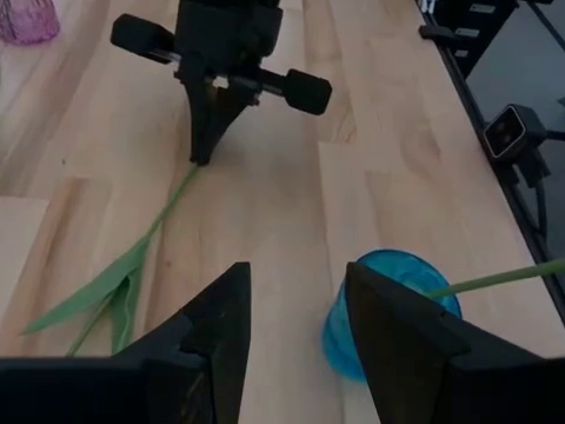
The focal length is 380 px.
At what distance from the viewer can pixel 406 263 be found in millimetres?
227

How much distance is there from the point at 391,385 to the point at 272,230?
0.831 feet

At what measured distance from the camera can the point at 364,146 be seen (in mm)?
410

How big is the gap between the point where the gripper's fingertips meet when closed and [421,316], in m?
0.04

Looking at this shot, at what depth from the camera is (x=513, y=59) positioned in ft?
7.63

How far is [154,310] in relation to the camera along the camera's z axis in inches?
10.60

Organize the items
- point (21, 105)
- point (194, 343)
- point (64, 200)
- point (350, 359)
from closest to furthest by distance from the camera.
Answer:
1. point (194, 343)
2. point (350, 359)
3. point (64, 200)
4. point (21, 105)

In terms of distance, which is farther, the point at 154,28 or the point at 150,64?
the point at 150,64

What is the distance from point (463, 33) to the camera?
0.76m

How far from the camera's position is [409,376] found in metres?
0.07

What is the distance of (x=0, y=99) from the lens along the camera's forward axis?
14.06 inches

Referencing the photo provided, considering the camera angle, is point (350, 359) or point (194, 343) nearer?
point (194, 343)

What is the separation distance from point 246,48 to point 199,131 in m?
0.09

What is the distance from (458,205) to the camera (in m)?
0.39

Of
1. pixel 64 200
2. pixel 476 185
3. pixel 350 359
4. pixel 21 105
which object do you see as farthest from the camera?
pixel 476 185

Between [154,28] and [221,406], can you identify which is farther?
[154,28]

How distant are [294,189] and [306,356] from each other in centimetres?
15.2

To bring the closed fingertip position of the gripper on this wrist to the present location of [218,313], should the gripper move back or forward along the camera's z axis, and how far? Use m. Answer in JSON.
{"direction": "back", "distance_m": 0.038}

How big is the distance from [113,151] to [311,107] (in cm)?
18.5

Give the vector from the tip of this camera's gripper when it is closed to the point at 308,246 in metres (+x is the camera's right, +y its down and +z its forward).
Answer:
(0.017, 0.009, 0.215)

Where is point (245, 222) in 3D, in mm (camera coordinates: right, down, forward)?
(-32, 9, 328)

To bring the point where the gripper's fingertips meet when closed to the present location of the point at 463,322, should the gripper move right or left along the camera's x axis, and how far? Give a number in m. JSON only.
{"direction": "right", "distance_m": 0.028}

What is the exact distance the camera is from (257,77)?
320mm

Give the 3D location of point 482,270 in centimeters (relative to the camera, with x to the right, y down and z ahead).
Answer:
(17.6, 5.2, 34.2)

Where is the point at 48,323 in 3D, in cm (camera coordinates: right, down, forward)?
(-15.9, 7.6, 25.0)

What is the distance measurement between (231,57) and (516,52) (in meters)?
2.71

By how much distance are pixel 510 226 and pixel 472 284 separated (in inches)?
9.18
